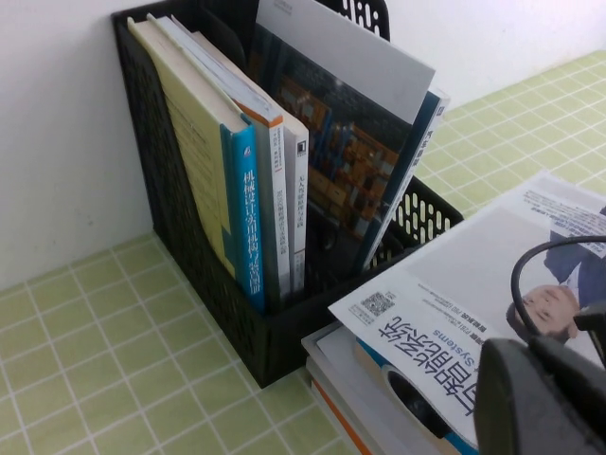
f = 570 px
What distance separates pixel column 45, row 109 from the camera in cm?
52.5 centimetres.

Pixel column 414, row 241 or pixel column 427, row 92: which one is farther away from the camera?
Pixel column 414, row 241.

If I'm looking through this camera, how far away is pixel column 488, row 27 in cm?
84.1 centimetres.

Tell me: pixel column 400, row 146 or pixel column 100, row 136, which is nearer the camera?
Pixel column 400, row 146.

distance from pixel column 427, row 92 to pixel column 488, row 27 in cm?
45.9 centimetres.

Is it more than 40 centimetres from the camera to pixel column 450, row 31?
Yes.

